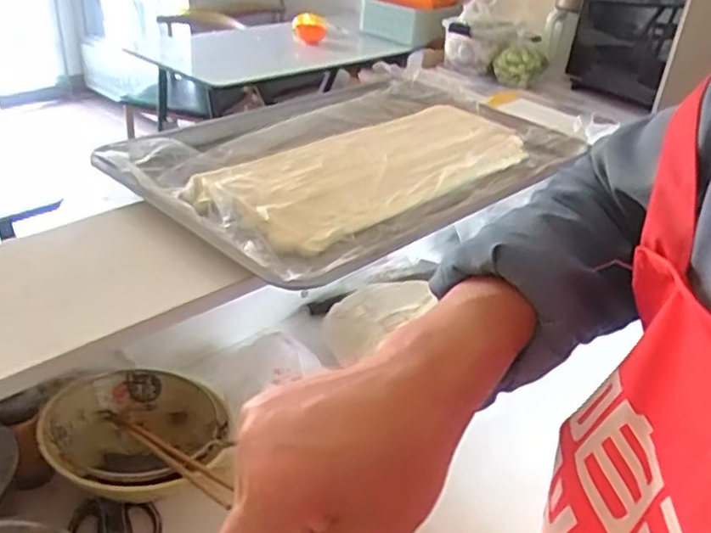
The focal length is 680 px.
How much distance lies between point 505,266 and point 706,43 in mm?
1267

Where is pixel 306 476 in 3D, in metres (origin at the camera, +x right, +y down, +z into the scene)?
(-0.019, 0.083, 0.268)

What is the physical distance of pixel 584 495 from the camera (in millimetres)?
299

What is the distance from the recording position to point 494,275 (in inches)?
14.10

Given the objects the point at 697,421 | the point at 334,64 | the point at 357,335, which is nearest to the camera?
the point at 697,421

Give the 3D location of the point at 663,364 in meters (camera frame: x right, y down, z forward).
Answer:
(0.132, 0.042, 0.293)

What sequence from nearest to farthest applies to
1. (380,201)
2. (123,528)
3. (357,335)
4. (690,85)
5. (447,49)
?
1. (123,528)
2. (380,201)
3. (357,335)
4. (690,85)
5. (447,49)

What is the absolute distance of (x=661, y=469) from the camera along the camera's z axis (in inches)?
10.79

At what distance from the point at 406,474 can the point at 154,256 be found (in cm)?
54.5

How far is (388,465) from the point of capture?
28.1 cm

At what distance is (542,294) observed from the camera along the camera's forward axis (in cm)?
35.7

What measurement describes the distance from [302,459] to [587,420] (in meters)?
0.139

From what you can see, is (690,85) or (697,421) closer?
(697,421)

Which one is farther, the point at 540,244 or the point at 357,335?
the point at 357,335

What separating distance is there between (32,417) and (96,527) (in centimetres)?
12.5

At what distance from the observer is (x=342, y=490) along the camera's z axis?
0.891 ft

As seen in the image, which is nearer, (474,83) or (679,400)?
(679,400)

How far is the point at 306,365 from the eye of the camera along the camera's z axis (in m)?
0.822

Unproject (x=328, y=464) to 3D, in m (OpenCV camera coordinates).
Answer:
(-0.011, 0.079, 0.270)

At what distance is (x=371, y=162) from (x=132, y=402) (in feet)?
1.281

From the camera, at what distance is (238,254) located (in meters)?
0.623

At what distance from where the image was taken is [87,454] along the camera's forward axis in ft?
2.347

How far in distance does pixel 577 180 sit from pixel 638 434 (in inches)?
7.10
